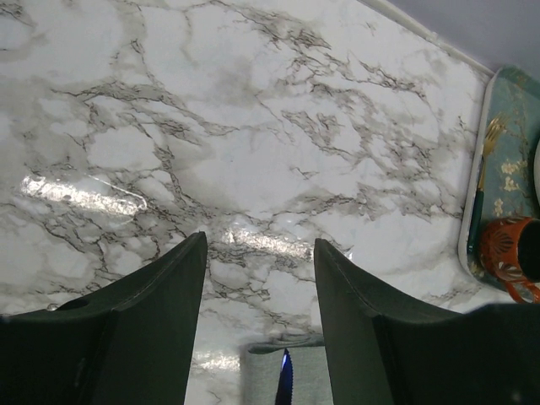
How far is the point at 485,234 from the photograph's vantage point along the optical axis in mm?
408

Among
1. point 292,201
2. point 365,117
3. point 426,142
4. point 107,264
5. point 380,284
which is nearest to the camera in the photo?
point 380,284

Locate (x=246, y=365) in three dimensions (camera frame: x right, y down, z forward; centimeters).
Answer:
(-2.5, 15.4, 31.8)

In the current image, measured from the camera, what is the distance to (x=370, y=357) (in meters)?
0.06

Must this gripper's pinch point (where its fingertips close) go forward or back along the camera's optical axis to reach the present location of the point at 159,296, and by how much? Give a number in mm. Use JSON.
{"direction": "back", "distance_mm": 60}

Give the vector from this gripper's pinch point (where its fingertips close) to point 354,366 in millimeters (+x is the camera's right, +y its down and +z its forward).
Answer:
(25, 18, -74)

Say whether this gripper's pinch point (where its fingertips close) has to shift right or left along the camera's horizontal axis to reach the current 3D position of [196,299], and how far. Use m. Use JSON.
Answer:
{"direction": "left", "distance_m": 0.024}

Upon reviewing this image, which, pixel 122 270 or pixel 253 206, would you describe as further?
pixel 253 206

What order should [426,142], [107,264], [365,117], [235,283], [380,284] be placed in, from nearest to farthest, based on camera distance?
1. [380,284]
2. [107,264]
3. [235,283]
4. [365,117]
5. [426,142]

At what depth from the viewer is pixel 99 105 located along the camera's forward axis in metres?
0.28

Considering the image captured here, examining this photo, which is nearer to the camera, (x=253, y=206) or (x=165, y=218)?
(x=165, y=218)

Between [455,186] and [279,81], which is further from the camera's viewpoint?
[455,186]

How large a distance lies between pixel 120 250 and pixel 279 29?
27.1cm

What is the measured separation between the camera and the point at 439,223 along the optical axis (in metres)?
0.41

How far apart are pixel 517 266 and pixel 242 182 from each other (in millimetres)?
327

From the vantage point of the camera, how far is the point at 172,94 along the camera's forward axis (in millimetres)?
304

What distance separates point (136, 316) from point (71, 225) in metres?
0.24

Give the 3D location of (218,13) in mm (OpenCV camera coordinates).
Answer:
(-53, -191, 323)

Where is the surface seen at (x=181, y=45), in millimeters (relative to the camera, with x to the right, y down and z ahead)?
(-85, -152, 309)

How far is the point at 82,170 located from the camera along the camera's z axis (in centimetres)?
27.5

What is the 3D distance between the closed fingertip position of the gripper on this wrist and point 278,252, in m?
0.19

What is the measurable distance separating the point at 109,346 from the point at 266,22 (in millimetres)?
354

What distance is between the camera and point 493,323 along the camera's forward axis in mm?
33

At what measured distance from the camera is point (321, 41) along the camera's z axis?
14.32 inches

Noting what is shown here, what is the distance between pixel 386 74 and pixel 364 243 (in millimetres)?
204

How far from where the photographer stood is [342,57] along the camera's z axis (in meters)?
0.37

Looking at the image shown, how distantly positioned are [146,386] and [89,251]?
228 millimetres
